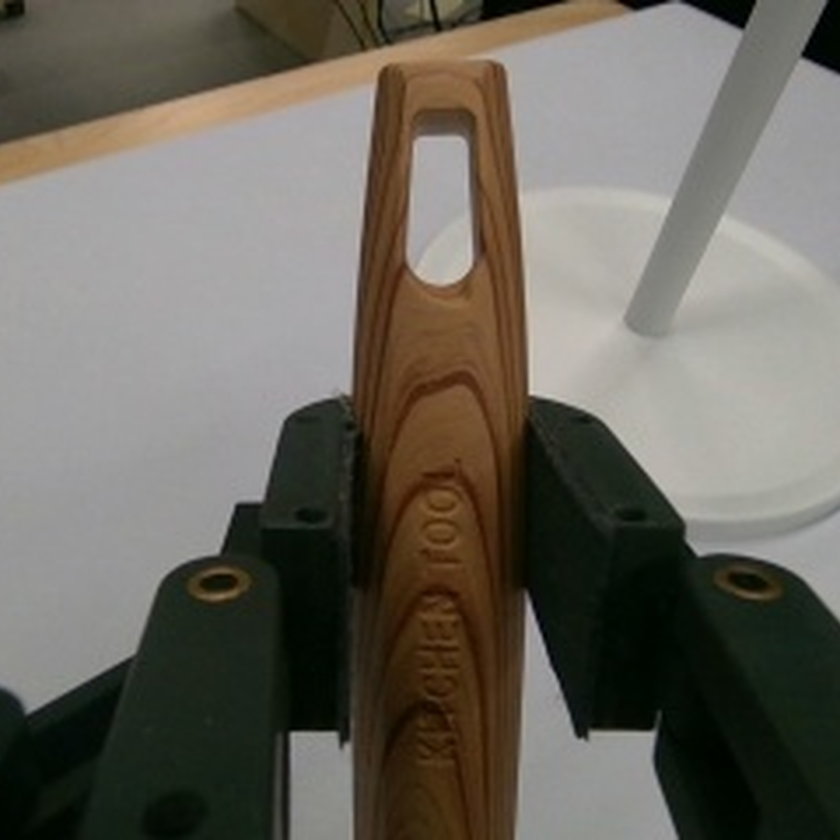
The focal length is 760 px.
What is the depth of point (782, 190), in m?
0.42
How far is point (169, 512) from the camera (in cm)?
26.4
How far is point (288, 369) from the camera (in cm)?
31.4
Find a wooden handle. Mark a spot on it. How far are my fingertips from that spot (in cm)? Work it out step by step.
Where the fingertips would meet: at (422, 470), depth: about 11.4 cm
Wooden handle: at (439, 435), depth: about 9.5 cm
Forward = object depth - fingertip depth = 9.5 - 11.4 = -1.9 cm
Right of the fingertips: about 0.1 cm
Down from the fingertips: about -0.6 cm
Distance = sqrt(forward^2 + right^2 + down^2) = sqrt((-1.9)^2 + 0.1^2 + (-0.6)^2) = 2.0 cm
